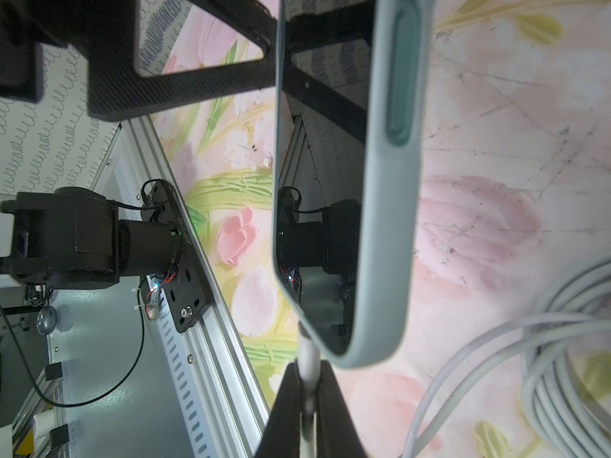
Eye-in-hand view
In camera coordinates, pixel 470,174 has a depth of 170mm.
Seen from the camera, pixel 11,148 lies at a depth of 454mm.
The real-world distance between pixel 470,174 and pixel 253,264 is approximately 203mm.
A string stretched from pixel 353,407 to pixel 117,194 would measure 502mm.
